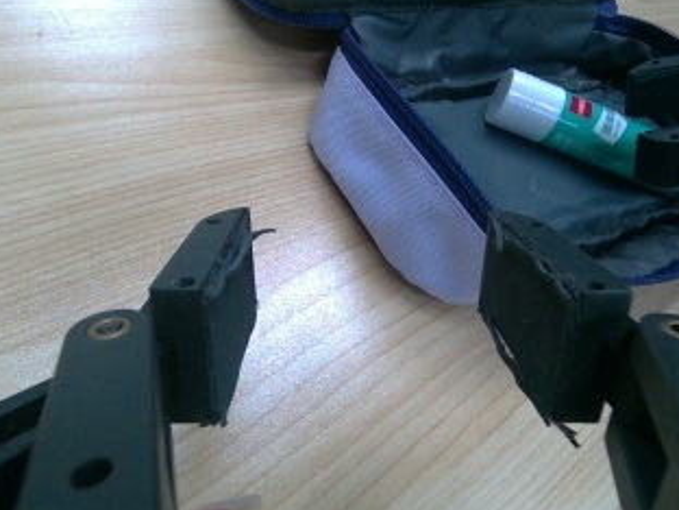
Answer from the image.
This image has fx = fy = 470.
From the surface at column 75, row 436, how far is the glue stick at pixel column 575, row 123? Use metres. Roughly 0.220 metres in a straight line.
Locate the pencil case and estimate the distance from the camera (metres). column 401, row 197, 0.155 metres
